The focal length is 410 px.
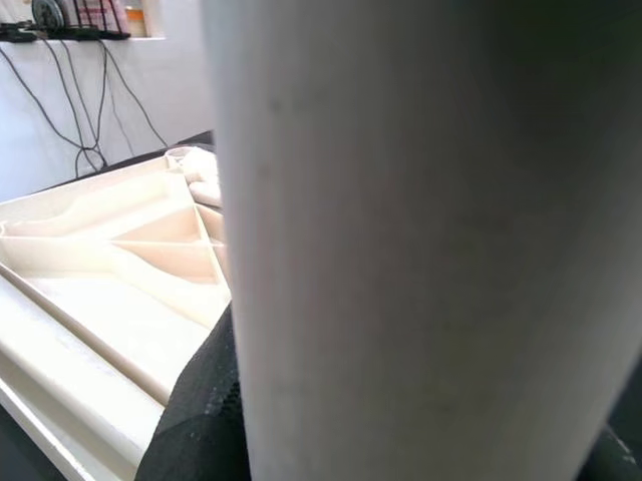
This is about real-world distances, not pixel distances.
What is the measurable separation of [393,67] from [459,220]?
18 millimetres

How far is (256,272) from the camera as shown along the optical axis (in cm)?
6.1

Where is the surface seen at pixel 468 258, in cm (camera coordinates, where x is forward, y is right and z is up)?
(4.7, 1.7, -0.3)

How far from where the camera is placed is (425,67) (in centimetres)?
4.2

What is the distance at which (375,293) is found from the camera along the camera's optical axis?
0.051 meters

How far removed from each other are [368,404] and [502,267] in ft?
0.086

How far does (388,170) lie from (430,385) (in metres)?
0.029

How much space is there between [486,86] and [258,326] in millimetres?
45

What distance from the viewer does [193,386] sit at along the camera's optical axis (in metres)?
0.068

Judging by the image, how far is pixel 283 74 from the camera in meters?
0.048

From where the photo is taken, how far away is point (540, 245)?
46 mm

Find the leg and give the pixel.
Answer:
[421, 230]

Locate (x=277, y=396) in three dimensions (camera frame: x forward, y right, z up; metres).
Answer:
(0.064, -0.007, -0.025)

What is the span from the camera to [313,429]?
0.201 feet

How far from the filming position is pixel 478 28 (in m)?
0.040
